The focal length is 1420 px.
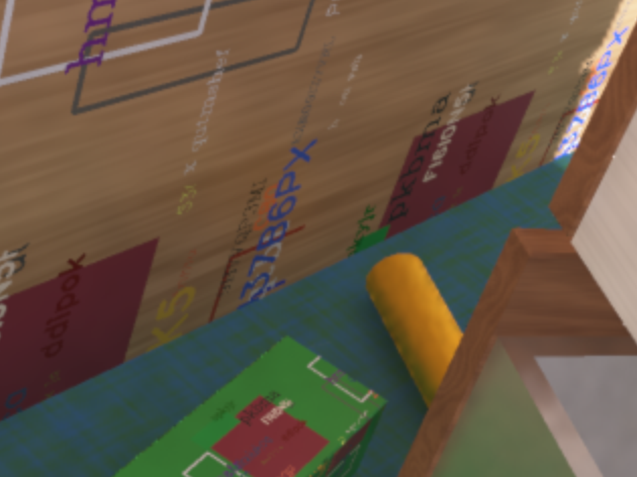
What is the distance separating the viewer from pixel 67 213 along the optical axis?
457mm

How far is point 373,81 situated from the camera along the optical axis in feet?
1.819

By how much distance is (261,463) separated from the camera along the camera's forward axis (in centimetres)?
46.5

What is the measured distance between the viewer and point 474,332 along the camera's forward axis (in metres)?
0.395

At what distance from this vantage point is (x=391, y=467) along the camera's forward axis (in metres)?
0.537

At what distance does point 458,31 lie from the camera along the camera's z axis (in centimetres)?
58.3
